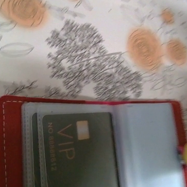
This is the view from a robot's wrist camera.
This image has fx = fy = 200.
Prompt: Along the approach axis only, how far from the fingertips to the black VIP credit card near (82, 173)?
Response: 18 millimetres.

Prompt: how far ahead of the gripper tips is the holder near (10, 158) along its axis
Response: 12 millimetres.

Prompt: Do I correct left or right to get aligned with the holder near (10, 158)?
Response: Left.

